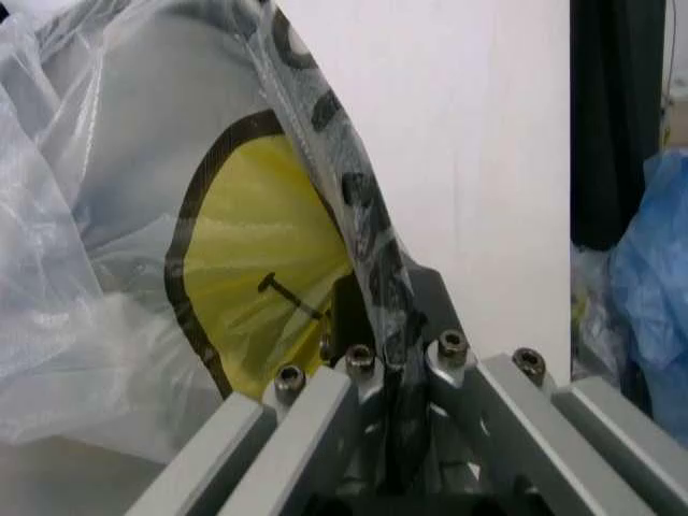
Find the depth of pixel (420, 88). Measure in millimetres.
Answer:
331
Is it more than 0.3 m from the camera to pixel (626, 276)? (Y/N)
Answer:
Y
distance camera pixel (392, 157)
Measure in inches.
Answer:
13.5
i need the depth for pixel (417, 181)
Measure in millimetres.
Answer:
350
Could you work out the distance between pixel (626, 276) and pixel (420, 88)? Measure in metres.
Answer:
0.422
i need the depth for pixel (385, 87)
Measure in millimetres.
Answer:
329
